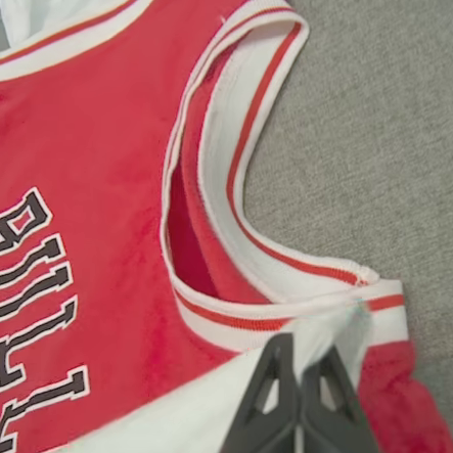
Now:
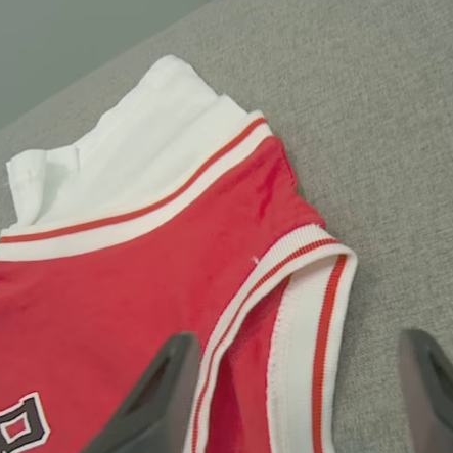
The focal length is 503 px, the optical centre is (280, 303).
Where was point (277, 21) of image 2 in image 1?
out of view
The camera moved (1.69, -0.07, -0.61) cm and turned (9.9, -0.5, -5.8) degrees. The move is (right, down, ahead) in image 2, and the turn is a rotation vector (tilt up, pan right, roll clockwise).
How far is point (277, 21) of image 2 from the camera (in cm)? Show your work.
In image 1: out of view, so can't triangulate
Depth by eye ≈ 26.3 cm
